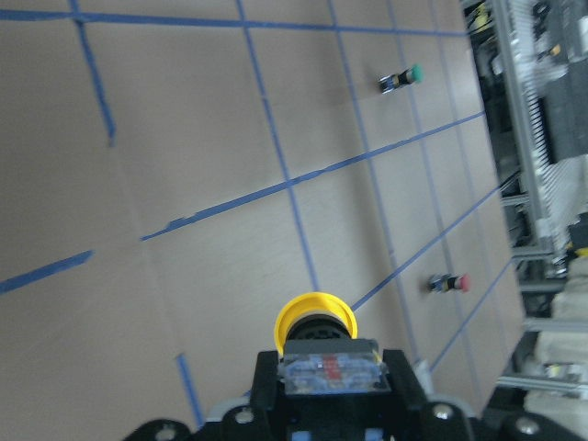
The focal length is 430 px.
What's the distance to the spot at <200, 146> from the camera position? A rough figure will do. 57 cm.
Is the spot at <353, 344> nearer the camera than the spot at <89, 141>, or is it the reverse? The spot at <353, 344>.
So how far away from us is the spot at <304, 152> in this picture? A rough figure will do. 71 cm.
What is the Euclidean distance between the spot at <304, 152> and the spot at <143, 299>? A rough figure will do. 36 cm.
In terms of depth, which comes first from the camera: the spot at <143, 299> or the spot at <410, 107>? The spot at <143, 299>.
